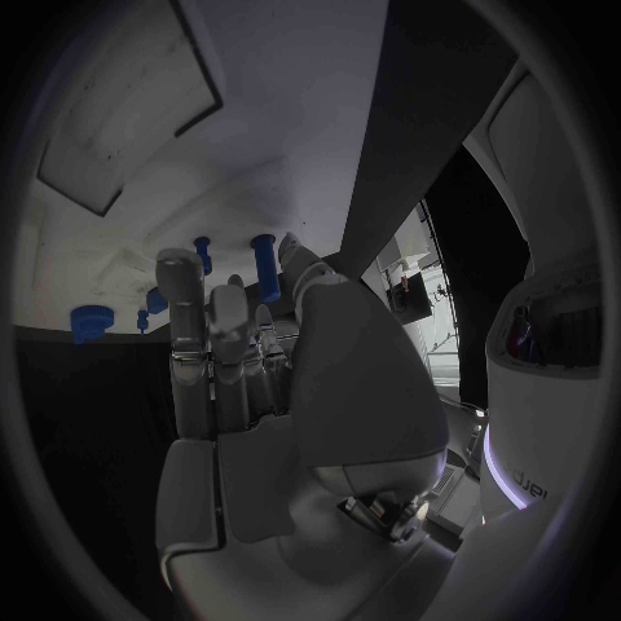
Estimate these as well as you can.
Relative to the camera, the surface at (344, 167) sits at a depth of 101 millimetres.
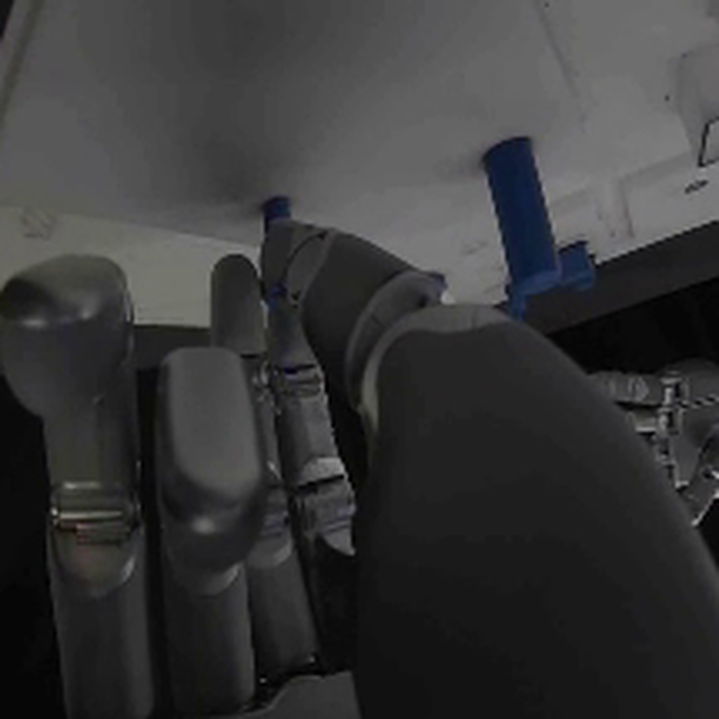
Relative to the camera, the surface at (205, 195) sits at a depth of 112 millimetres.
